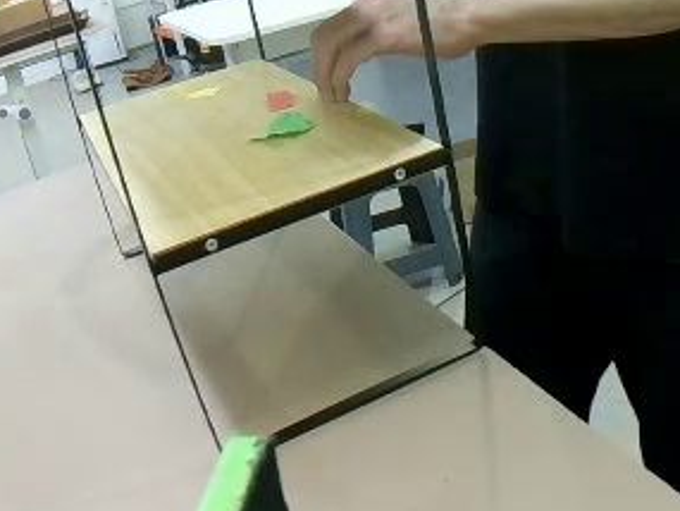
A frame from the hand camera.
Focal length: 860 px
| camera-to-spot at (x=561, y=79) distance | 68.4 centimetres |
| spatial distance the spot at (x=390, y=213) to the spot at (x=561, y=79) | 184.4 centimetres |
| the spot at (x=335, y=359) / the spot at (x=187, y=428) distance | 12.6 centimetres |
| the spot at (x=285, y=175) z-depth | 56.8 centimetres |
